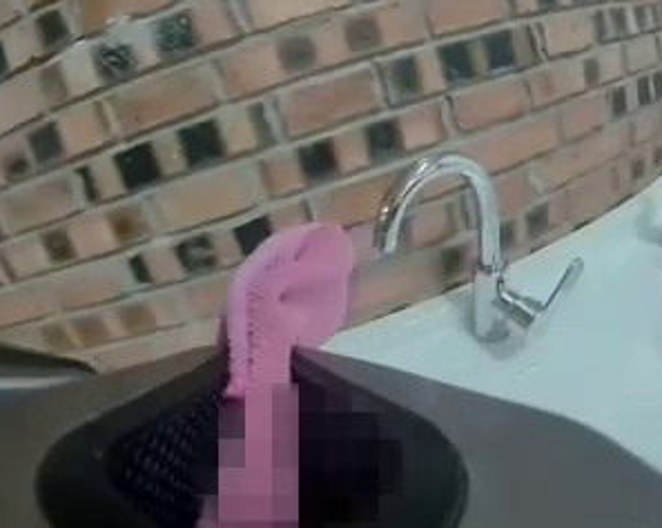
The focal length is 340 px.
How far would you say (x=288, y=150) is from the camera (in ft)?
1.12

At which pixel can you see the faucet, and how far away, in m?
[489,292], 0.399 m

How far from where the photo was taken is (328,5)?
28.4 centimetres

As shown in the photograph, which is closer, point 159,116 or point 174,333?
point 159,116

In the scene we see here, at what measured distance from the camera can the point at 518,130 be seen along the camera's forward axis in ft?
1.32

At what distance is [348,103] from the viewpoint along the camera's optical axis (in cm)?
33.6

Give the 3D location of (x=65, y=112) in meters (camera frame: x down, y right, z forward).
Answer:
(-0.152, -0.282, 0.263)

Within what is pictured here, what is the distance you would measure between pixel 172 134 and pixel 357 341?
34.1 cm

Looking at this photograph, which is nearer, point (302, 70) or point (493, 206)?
point (302, 70)

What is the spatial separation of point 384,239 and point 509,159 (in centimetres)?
23.7

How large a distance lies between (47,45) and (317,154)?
1.071ft

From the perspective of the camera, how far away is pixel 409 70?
1.099ft

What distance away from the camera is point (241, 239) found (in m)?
0.38

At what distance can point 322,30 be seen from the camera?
0.29 m

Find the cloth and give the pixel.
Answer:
[273, 326]

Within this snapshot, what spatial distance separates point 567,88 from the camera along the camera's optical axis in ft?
1.29

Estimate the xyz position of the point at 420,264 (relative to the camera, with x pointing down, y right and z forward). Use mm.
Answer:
(2, 116, 446)

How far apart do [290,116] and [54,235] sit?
0.32 meters
